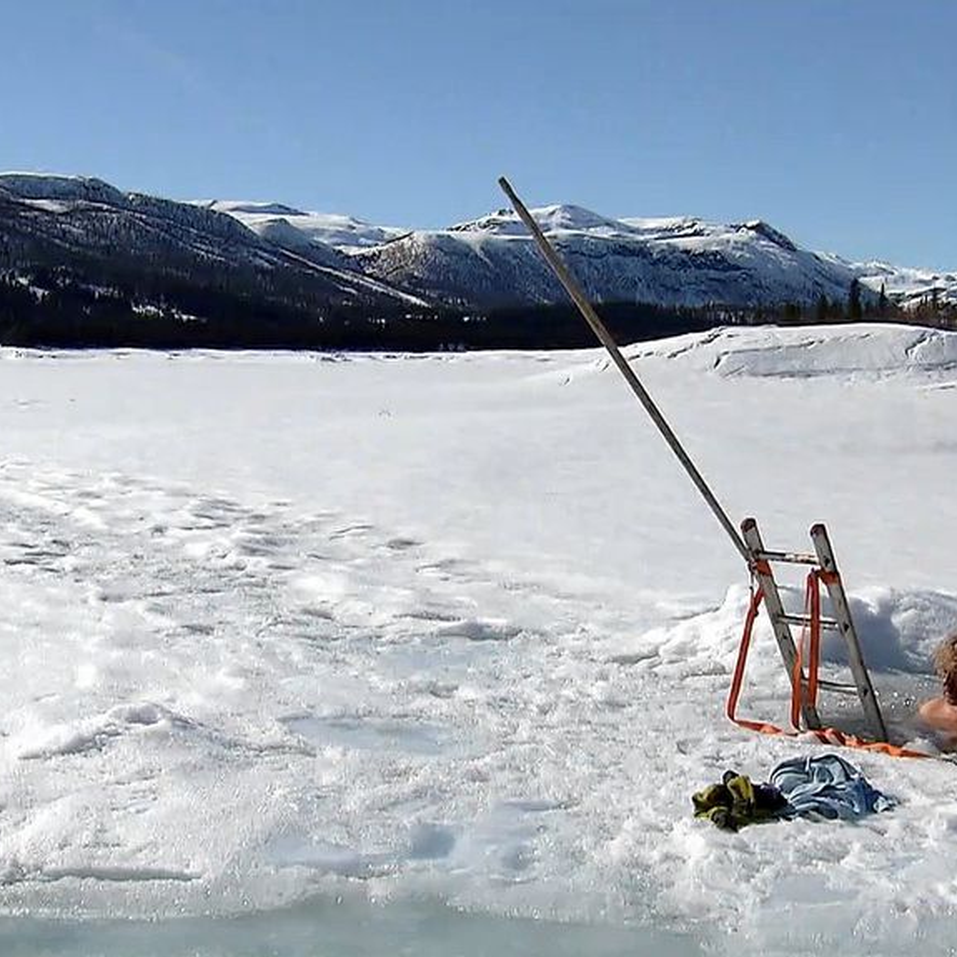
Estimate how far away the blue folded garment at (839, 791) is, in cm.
397.5
